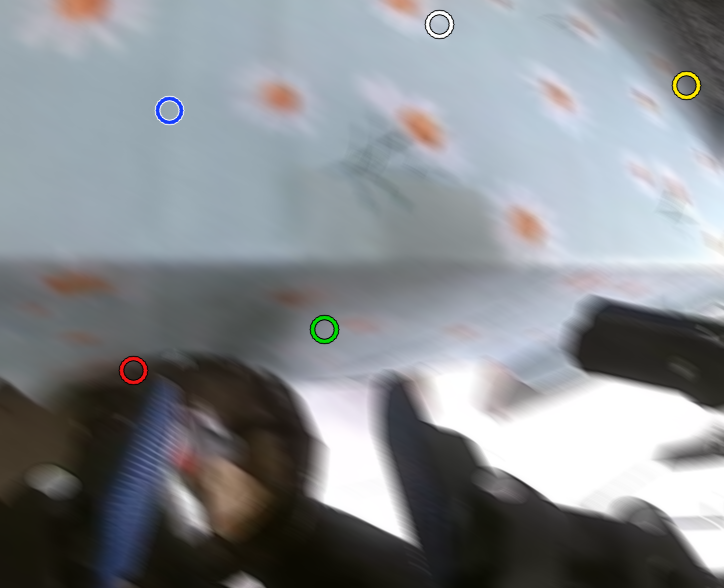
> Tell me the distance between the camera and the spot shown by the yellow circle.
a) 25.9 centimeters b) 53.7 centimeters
b
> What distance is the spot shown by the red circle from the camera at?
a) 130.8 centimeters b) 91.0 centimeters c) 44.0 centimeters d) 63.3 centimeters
c
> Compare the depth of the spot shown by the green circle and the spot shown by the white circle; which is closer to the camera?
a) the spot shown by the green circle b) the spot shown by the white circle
b
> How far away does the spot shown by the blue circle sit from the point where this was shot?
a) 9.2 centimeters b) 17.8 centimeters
b
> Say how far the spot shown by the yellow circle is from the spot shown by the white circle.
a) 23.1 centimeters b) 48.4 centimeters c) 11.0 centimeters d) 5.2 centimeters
b
